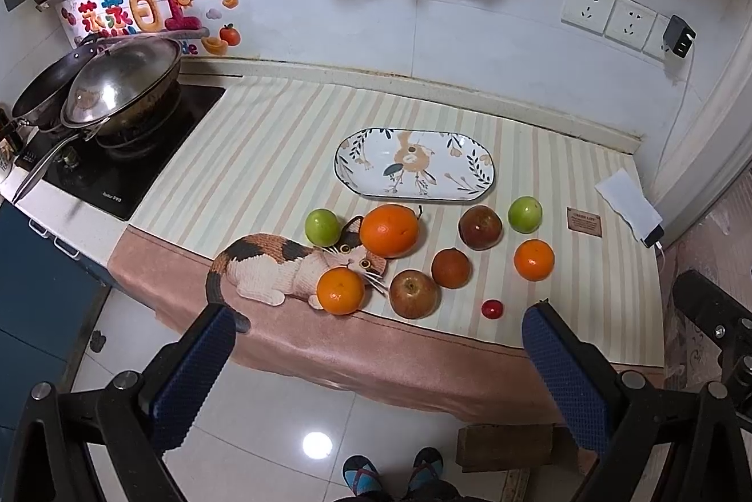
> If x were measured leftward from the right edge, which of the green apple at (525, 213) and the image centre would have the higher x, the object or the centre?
the centre
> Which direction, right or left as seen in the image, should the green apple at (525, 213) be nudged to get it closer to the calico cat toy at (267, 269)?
left
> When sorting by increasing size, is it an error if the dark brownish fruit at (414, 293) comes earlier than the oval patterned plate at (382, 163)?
no
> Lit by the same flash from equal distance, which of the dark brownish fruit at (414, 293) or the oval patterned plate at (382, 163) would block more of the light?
the oval patterned plate
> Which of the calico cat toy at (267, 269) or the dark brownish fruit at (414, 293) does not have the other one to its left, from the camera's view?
the calico cat toy
